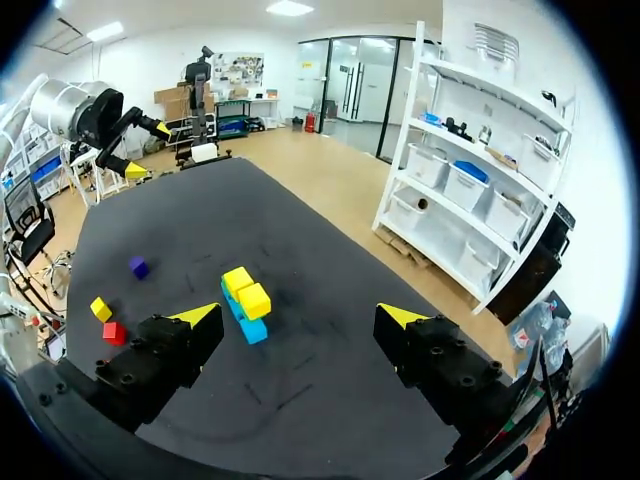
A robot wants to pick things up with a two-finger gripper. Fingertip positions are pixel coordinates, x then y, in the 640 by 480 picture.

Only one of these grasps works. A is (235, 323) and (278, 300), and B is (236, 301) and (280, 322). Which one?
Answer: A

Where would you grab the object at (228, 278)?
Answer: [[229, 311], [264, 286]]

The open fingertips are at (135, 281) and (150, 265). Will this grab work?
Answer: Yes

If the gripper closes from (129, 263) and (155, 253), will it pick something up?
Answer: No

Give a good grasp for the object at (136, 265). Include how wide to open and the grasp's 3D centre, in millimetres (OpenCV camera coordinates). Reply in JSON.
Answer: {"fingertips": [[131, 277], [150, 263]], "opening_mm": 55, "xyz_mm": [-334, 76, 326]}

